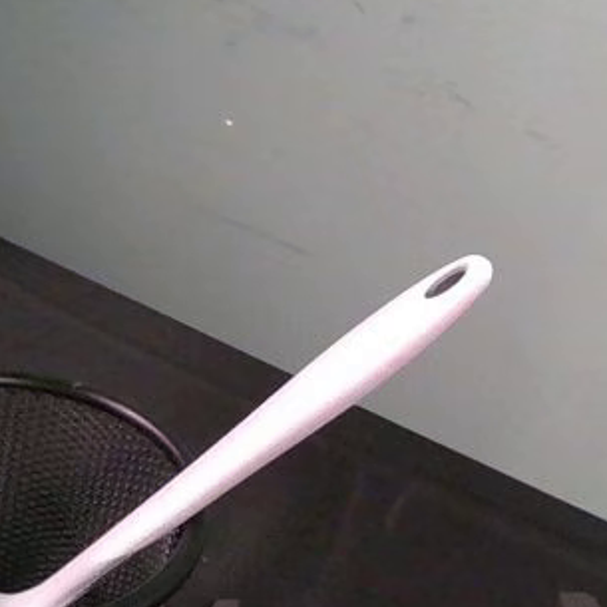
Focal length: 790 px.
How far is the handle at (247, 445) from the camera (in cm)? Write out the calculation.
Actual size ≈ 12.8 cm
Edges: (40, 601), (489, 264)
Apparent size = √((489 - 40)² + (601 - 264)²) = 561 px
Distance from the camera = focal length × actual size / apparent size = 790 × 12.8 / 561 = 18.0 cm
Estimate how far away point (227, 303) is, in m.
0.803
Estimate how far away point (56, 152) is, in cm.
80.3
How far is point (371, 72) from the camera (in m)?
0.676
